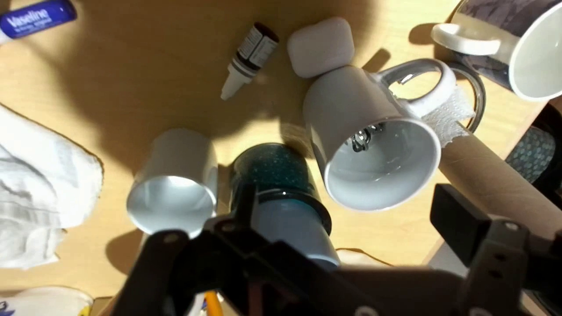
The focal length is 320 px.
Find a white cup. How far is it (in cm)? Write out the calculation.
Location: (375, 177)
Opposite edges: (377, 72), (390, 207)
Apparent span = √((390 − 377)² + (207 − 72)²) = 136 px
Actual span ≈ 12.2 cm
Distance from the camera = focal length × actual span ÷ apparent span = 320 × 12.2 ÷ 136 = 28.7 cm
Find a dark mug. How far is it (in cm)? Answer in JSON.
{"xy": [502, 33], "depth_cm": 24.9}
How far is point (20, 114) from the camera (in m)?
0.30
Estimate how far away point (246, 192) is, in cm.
14.0
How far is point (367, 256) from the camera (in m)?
0.49
